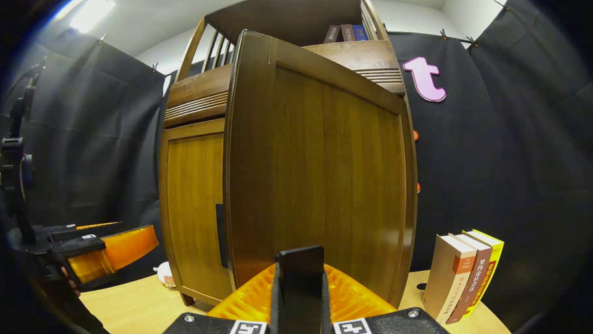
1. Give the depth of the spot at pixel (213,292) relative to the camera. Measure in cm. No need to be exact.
approx. 42 cm
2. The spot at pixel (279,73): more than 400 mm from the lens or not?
no
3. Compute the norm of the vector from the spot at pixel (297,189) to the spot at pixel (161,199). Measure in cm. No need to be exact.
approx. 47 cm
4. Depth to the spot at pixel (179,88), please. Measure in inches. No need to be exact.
approx. 19 in
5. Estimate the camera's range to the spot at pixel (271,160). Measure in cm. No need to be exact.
approx. 16 cm
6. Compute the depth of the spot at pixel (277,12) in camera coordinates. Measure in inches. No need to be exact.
approx. 23 in
